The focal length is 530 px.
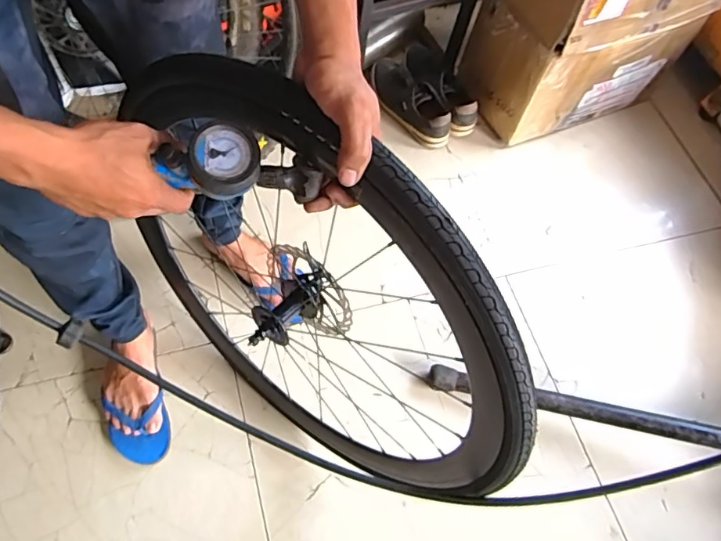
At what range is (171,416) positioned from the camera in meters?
0.942

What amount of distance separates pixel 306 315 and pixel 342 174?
13.52 inches

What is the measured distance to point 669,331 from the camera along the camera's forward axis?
115.3cm

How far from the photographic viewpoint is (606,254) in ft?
4.016

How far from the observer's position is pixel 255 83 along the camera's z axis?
484 millimetres

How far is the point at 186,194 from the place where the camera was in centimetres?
50.1

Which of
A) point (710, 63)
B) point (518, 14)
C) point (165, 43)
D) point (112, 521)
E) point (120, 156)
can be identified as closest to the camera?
point (120, 156)

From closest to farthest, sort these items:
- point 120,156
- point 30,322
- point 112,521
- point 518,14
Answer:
1. point 120,156
2. point 112,521
3. point 30,322
4. point 518,14

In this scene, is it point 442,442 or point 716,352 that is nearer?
point 442,442

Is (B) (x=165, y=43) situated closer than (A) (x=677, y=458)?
Yes

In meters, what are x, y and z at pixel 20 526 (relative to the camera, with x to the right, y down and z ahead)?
(-0.564, 0.425, 0.830)

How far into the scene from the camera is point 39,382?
940 mm

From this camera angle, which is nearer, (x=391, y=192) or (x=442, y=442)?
(x=391, y=192)

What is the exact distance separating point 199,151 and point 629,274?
1.062 m

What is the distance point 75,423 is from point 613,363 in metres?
1.045

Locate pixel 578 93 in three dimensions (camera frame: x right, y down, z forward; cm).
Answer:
(48.1, -39.4, 122.6)

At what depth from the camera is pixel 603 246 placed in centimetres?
123.3

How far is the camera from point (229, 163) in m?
0.452

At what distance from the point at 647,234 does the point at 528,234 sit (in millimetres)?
306

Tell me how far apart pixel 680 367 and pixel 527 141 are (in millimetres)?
600

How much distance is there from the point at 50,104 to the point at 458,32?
1.011m

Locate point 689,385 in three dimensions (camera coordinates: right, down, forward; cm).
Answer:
(64.0, 22.6, 109.1)

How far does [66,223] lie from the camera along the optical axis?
25.91 inches
